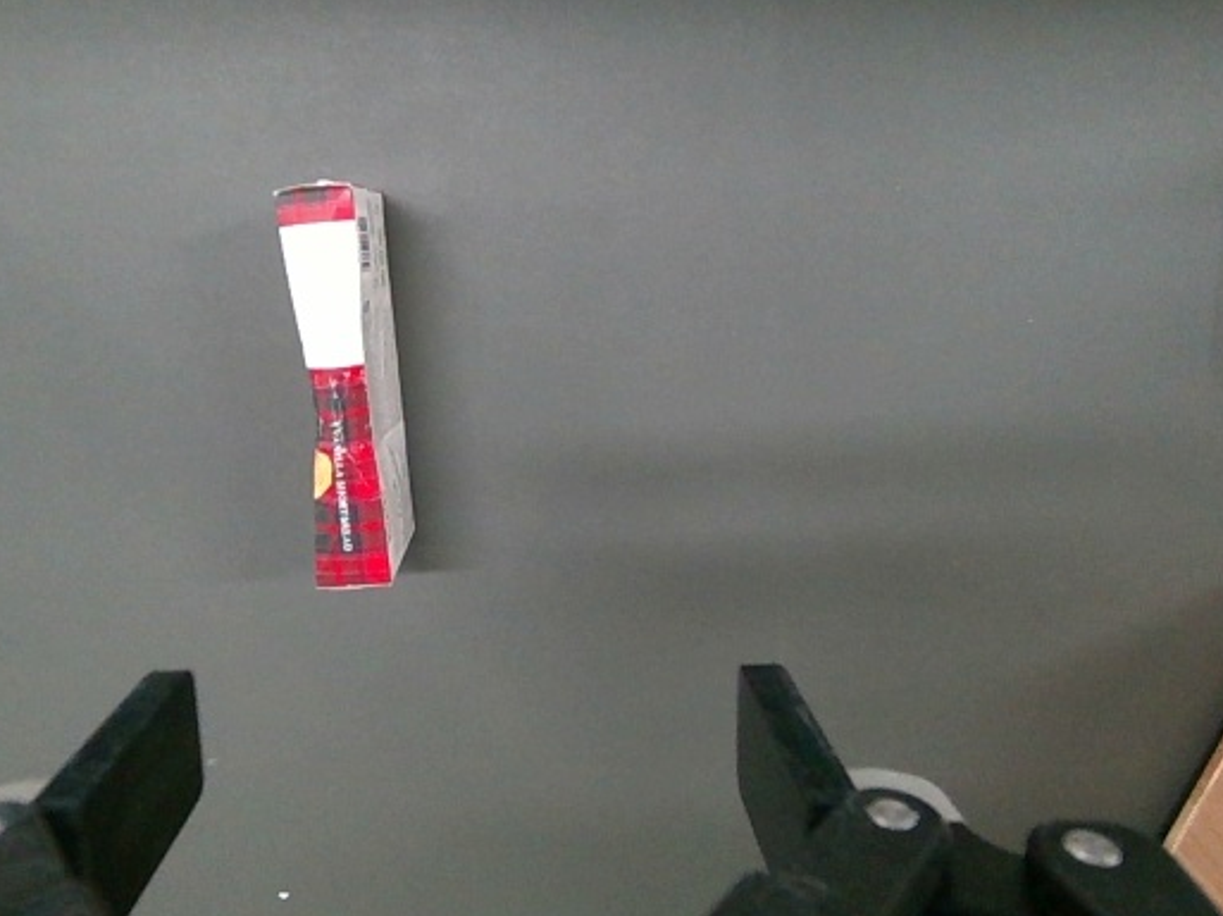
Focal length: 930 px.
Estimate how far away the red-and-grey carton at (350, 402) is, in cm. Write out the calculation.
True size ≈ 21.2 cm
Edges: (326, 181), (371, 586)
Apparent size = sqrt((371 - 326)^2 + (586 - 181)^2) = 407 px
Depth = focal length * true size / apparent size = 930 * 21.2 / 407 = 48.4 cm
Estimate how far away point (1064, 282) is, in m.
0.525
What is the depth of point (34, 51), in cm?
50.0
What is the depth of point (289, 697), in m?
0.571
